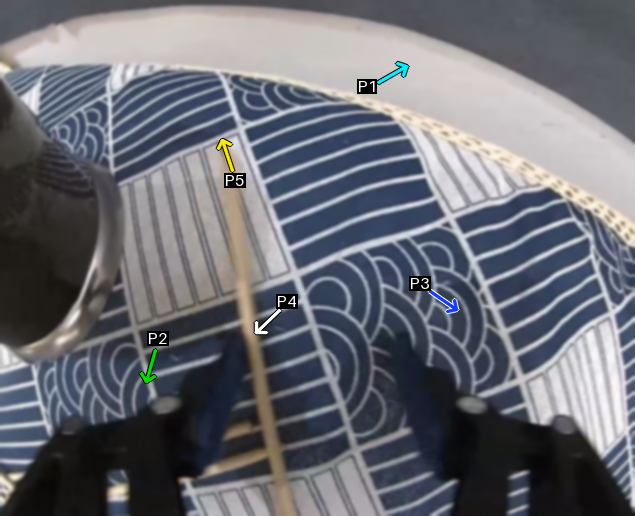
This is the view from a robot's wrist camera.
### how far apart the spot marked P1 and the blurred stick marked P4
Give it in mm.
164mm

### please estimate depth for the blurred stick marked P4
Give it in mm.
116mm

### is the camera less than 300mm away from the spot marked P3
yes

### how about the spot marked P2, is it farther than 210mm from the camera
no

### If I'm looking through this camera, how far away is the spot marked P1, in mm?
167mm

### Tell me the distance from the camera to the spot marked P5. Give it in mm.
139mm

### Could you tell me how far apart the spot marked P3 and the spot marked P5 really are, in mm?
121mm

